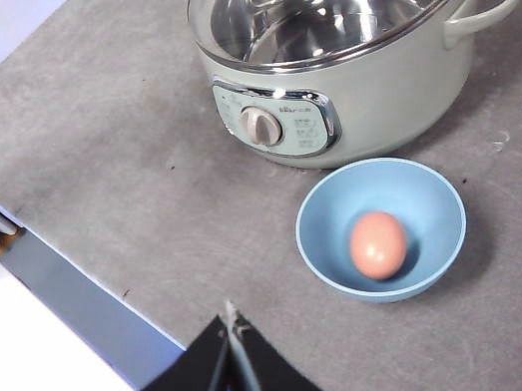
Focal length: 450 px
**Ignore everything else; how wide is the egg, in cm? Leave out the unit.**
4.0

